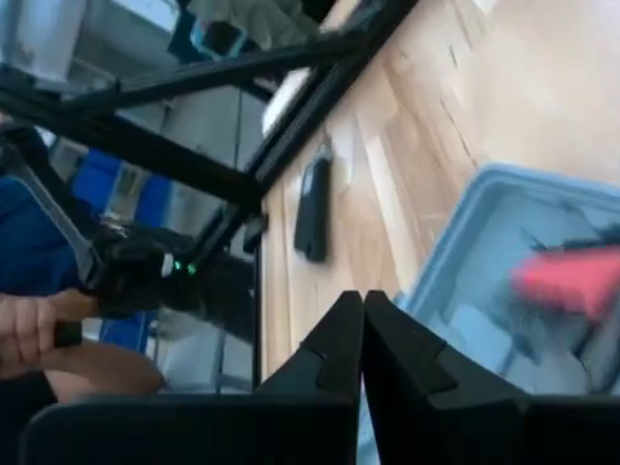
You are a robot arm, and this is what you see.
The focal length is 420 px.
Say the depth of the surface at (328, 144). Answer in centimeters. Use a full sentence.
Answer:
The estimated depth of the surface at (328, 144) from the camera is 43.0 cm.
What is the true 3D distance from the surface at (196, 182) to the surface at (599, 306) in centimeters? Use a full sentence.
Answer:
A straight line from the surface at (196, 182) to the surface at (599, 306) would be 43.7 cm long.
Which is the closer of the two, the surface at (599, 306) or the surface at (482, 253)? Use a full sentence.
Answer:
In the depth comparison of the surface at (599, 306) and the surface at (482, 253), the closer one is the surface at (599, 306).
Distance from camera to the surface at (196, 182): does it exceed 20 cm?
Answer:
Yes
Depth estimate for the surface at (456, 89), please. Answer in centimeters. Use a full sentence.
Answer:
From the viewpoint of this photo, the surface at (456, 89) is 28.6 cm away.
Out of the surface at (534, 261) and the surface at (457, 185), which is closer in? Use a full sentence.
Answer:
Comparing the surface at (534, 261) and the surface at (457, 185), the smaller distance from the camera belongs to the surface at (534, 261).
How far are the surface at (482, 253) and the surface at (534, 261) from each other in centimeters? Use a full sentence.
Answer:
Between the surface at (482, 253) and the surface at (534, 261), the distance is 2.7 cm.
